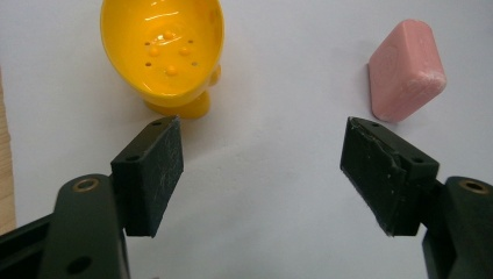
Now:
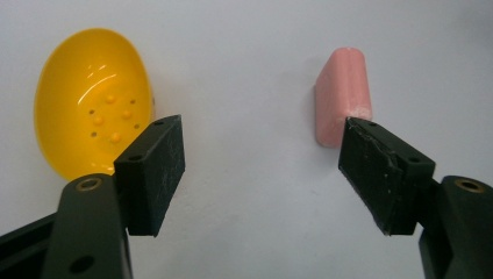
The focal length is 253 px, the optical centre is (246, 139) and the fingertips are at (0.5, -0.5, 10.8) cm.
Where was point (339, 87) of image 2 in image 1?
[409, 52]
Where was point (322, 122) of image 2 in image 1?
[382, 92]
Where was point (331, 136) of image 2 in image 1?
[394, 104]
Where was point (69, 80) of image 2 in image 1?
[131, 4]
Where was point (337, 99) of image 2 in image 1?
[408, 62]
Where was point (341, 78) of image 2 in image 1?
[410, 44]
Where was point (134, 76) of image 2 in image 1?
[195, 18]
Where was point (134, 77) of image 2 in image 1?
[194, 19]
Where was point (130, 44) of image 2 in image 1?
out of view
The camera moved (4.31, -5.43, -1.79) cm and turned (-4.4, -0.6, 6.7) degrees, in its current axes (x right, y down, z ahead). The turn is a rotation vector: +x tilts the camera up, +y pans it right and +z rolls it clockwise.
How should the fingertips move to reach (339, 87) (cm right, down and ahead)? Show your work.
Same point in image 1: (409, 52)
Lens distortion: small
Corrected for the turn = (409, 52) rotated by (4.4, 0.6, -6.7) degrees = (405, 9)
Parallax in y = 9 - 87 = -78 px
Pixels from centre = 9 - 139 = -130 px
Depth = (focal length * move down - pixels from centre * move ahead) / parallax = (253 * (-5.43) - (-130) * (-1.79)) / (-78) = (-1373.79 - 232.7) / (-78) = -1606.49 / (-78) = 20.6 cm
Right of the camera = (x - centre x) * depth / focal length = (339 - 246) * 20.6 / 253 = 7.6 cm
Down from the camera = (y - centre y) * depth / focal length = (87 - 139) * 20.6 / 253 = -4.2 cm
Offset = (right, down, depth) - fingertips = (7.6, -4.2, 20.6) - (0.5, -0.5, 10.8) = (7.1, -3.7, 9.8) cm
Between the fingers? no
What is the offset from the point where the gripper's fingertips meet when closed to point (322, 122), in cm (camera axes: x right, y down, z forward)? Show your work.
Same point in image 1: (382, 92)
Lens distortion: small
Corrected for the turn = (382, 92) rotated by (4.4, 0.6, -6.7) degrees = (380, 55)
Parallax in y = 55 - 122 = -67 px
Pixels from centre = 55 - 139 = -84 px
Depth = (focal length * move down - pixels from centre * move ahead) / parallax = (253 * (-5.43) - (-84) * (-1.79)) / (-67) = (-1373.79 - 150.36) / (-67) = -1524.15 / (-67) = 22.7 cm
Right of the camera = (x - centre x) * depth / focal length = (322 - 246) * 22.7 / 253 = 6.8 cm
Down from the camera = (y - centre y) * depth / focal length = (122 - 139) * 22.7 / 253 = -1.5 cm
Offset = (right, down, depth) - fingertips = (6.8, -1.5, 22.7) - (0.5, -0.5, 10.8) = (6.3, -1.0, 11.9) cm
Between the fingers? no
